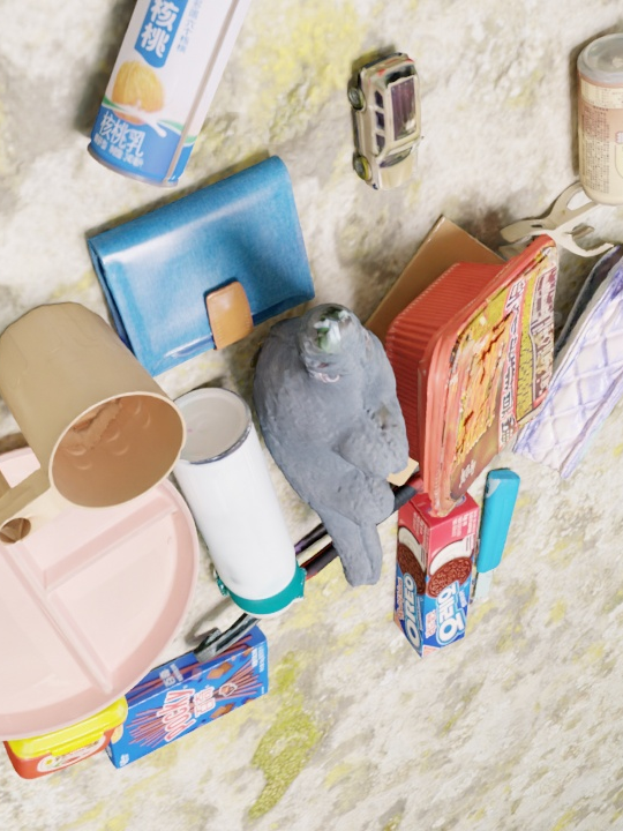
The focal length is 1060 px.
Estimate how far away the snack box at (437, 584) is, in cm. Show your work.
Edges: (426, 495), (419, 655)
Physical size ≈ 15.5 cm
Size in pixels = √((426 - 419)² + (655 - 495)²) = 160 px
Distance from the camera = focal length · physical size / size in pixels = 1060 · 15.5 / 160 = 102.7 cm
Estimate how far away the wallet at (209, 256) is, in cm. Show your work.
Edges: (109, 313), (301, 229)
Physical size ≈ 13.2 cm
Size in pixels = √((301 - 109)² + (313 - 229)²) = 210 px
Distance from the camera = focal length · physical size / size in pixels = 1060 · 13.2 / 210 = 66.6 cm
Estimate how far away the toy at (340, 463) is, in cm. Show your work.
Edges: (281, 319), (378, 579)
Physical size ≈ 19.1 cm
Size in pixels = √((378 - 281)² + (579 - 319)²) = 278 px
Distance from the camera = focal length · physical size / size in pixels = 1060 · 19.1 / 278 = 72.8 cm
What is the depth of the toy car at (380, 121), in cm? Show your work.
Edges: (381, 56), (389, 189)
Physical size ≈ 8.5 cm
Size in pixels = √((389 - 381)² + (189 - 56)²) = 133 px
Distance from the camera = focal length · physical size / size in pixels = 1060 · 8.5 / 133 = 67.7 cm
